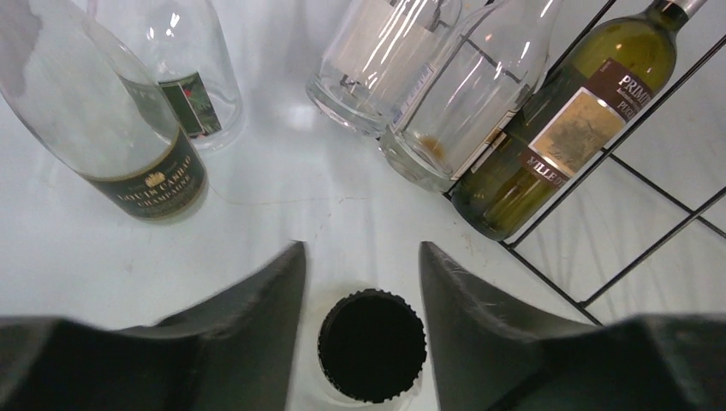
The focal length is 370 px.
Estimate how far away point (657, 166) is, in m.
0.454
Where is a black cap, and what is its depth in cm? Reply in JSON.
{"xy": [356, 344], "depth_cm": 9.4}
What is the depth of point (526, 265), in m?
0.378
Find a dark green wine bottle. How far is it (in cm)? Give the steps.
Location: (609, 79)
Edge pixels: (552, 76), (613, 136)
Size in the image = sqrt((613 - 552)**2 + (136 - 76)**2) = 86 px
Physical size ~ 6.9 cm
Distance = focal length * physical size / size in the image = 370 * 6.9 / 86 = 29.7 cm
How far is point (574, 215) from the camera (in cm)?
41.3
